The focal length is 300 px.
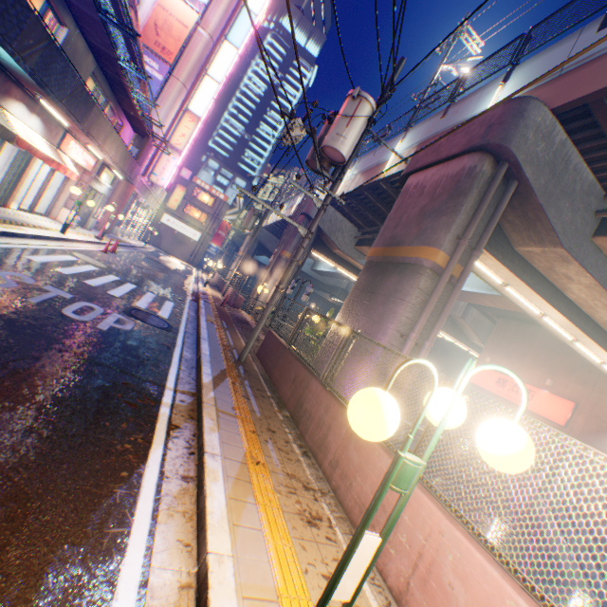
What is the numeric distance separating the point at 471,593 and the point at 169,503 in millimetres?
2833

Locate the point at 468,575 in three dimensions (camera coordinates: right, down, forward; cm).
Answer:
(142, 234, 261)

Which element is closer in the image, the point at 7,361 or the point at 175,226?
the point at 7,361

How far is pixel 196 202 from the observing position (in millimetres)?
49000

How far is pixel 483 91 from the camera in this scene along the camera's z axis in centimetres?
1028

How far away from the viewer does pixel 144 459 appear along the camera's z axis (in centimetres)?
346

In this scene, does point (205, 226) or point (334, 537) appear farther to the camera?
point (205, 226)

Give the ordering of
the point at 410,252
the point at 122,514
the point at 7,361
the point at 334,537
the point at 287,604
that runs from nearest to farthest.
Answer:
the point at 287,604 < the point at 122,514 < the point at 334,537 < the point at 7,361 < the point at 410,252

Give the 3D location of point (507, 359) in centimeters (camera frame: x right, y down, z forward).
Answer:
(1494, 413, 2219)

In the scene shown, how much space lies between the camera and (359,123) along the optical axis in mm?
7801

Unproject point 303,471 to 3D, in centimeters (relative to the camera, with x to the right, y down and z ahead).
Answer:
(1, 254, 458)

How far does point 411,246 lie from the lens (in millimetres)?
8398

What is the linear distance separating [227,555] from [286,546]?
70cm

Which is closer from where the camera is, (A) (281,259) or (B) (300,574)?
(B) (300,574)

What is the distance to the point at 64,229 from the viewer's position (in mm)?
13828

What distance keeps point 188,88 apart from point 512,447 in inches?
1242

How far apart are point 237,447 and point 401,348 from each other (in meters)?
4.82

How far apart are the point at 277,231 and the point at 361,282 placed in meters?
30.1

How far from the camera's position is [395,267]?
8680 mm

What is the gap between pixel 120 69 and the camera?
12484 millimetres

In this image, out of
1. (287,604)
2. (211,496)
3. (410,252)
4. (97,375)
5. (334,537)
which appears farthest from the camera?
(410,252)

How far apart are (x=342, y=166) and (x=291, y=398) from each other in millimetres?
6585

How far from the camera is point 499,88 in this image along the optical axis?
942 cm
